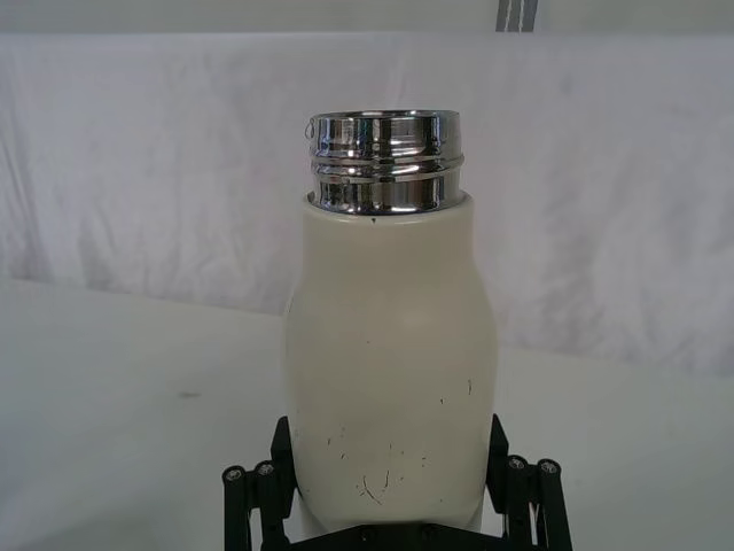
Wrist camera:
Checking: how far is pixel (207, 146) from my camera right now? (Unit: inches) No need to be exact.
about 21 in
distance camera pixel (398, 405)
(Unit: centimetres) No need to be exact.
about 13 cm
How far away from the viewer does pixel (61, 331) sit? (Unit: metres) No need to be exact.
about 0.49 m
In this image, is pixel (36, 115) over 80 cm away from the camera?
no
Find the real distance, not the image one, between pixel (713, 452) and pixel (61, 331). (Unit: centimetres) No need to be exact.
about 62 cm
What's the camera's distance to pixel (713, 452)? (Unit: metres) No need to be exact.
about 0.34 m
